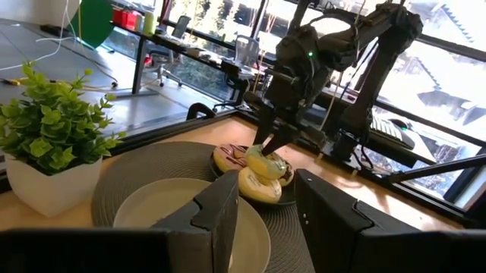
sideways offset the pink-iced donut at column 228, row 152 vs gripper
A) 4 cm left B) 4 cm right
A) 4 cm left
how far ahead along the gripper direction is the pink-iced donut at column 228, row 152
A) 35 cm B) 16 cm
A) 35 cm
